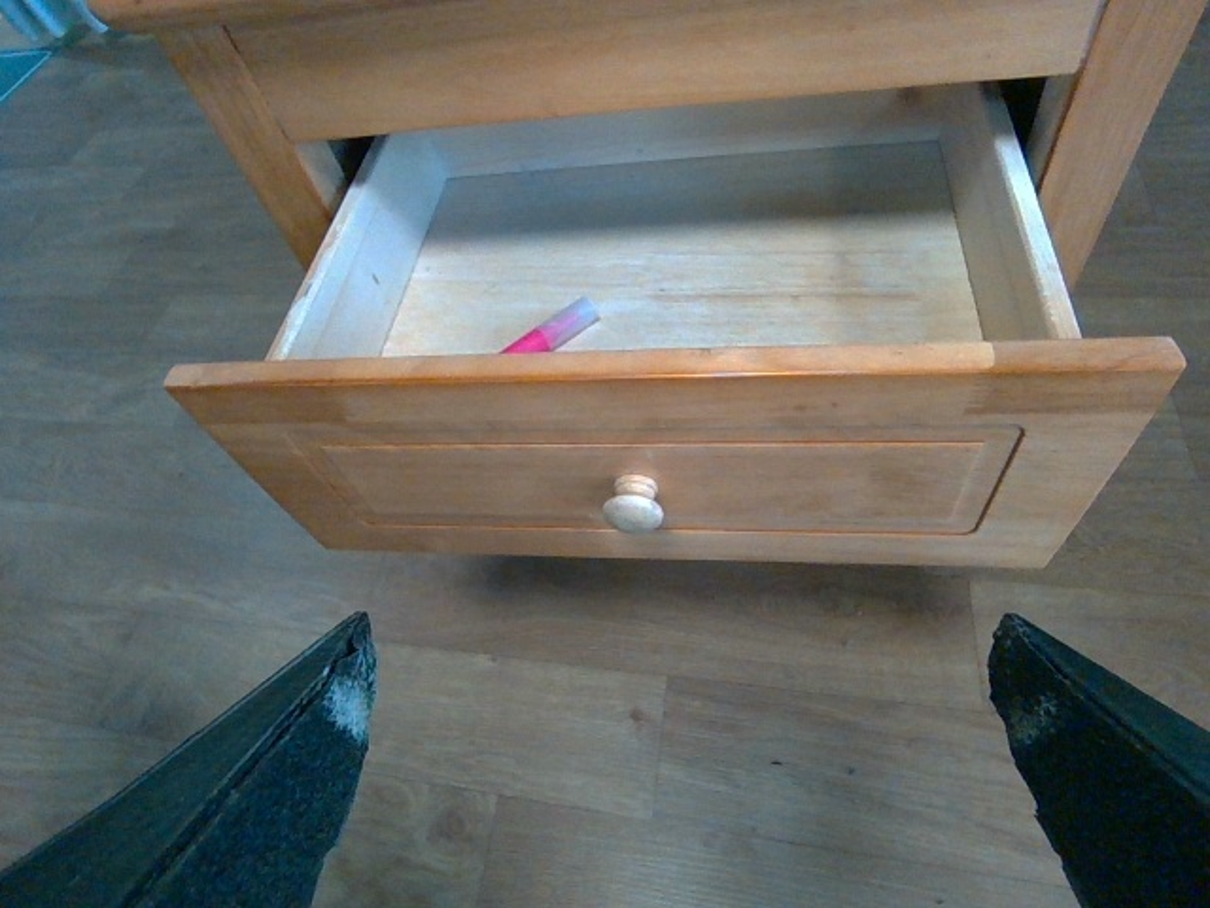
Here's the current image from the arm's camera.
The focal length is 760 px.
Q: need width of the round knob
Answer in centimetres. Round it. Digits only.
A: 2
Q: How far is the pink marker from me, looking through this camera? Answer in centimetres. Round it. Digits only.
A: 42
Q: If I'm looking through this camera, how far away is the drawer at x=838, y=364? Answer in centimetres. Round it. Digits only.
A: 25
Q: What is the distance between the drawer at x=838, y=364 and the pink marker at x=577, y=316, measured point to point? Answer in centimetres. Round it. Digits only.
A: 20
